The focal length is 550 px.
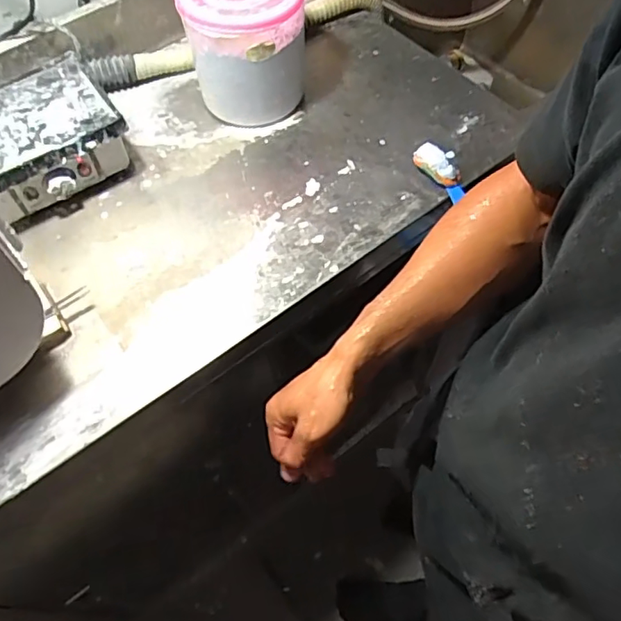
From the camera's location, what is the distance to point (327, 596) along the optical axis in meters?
1.274

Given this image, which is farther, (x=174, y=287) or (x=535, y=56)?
(x=535, y=56)

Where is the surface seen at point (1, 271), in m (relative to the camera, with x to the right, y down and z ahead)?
(-0.254, -0.033, 0.441)

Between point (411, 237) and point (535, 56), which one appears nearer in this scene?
point (411, 237)

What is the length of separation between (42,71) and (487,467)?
26.90 inches

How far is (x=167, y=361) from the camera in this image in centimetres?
58.6

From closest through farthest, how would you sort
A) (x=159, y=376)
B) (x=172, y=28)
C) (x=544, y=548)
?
(x=544, y=548)
(x=159, y=376)
(x=172, y=28)

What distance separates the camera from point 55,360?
1.930 ft

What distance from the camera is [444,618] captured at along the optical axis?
523 millimetres

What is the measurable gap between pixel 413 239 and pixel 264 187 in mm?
201

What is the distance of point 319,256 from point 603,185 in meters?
0.392

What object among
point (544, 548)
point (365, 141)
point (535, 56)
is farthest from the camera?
point (535, 56)

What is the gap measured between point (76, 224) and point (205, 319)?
0.731ft

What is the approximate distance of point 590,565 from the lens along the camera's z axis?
0.283 m

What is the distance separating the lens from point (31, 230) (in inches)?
26.17

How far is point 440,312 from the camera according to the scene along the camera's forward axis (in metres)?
0.502

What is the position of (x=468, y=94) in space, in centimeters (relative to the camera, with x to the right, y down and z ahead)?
(21.9, -30.3, 76.4)

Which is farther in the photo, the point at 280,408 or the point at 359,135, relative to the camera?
the point at 359,135

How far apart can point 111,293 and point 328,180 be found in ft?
0.992

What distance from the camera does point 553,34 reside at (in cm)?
99.1

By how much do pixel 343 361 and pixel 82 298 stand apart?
31.7cm

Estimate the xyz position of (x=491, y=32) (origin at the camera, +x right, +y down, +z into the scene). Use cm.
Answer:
(36.9, -57.2, 111.9)

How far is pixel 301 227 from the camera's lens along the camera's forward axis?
26.26 inches
